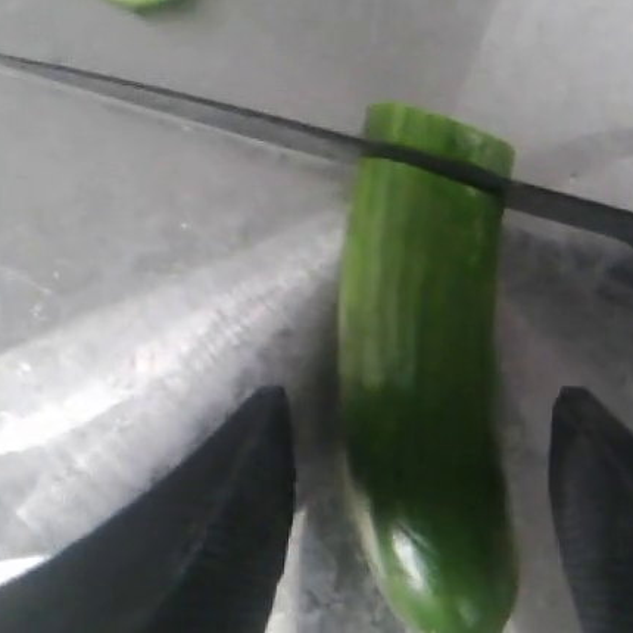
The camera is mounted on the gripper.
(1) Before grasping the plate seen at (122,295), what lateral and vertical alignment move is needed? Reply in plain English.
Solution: 49 mm to the left and 23 mm up in the end effector's frame.
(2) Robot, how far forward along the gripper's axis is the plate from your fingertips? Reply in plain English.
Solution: 8 mm forward.
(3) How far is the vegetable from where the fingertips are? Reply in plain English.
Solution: The vegetable is 15 mm away.
